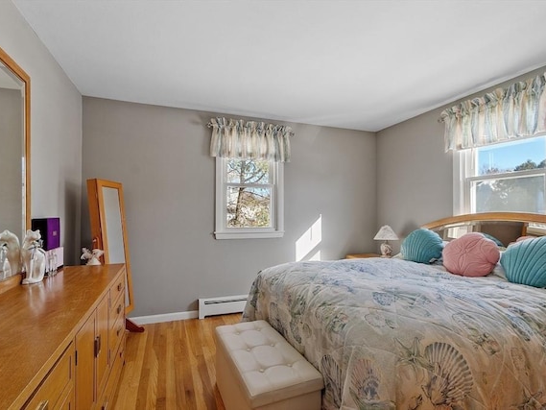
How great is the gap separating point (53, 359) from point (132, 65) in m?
2.26

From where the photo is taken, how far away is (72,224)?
8.36 feet

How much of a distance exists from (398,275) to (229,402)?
148 cm

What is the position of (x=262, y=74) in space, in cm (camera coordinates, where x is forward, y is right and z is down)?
(242, -10, -117)

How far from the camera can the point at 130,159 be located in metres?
2.95

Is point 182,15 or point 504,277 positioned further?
point 504,277

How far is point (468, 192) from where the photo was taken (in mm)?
2936

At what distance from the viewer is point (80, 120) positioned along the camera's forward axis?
2.73m

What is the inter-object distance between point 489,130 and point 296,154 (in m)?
2.03

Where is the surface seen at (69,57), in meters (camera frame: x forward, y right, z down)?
(2.09, -1.63, -1.18)

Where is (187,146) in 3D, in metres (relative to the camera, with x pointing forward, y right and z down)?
(3.18, -1.02, -0.70)

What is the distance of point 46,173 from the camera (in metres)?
1.93

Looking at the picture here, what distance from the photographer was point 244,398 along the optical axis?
133 cm

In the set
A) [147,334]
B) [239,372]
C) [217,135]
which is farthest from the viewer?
[217,135]

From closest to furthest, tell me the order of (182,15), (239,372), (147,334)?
1. (239,372)
2. (182,15)
3. (147,334)

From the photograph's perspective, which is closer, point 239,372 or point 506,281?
point 239,372

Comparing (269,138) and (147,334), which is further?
(269,138)

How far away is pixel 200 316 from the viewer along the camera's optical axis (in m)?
3.13

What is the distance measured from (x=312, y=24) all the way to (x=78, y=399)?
234 centimetres

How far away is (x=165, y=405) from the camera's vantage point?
1.74 m

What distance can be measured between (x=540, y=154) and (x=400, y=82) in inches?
51.8

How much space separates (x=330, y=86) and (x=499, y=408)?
256cm

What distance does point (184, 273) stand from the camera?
123 inches
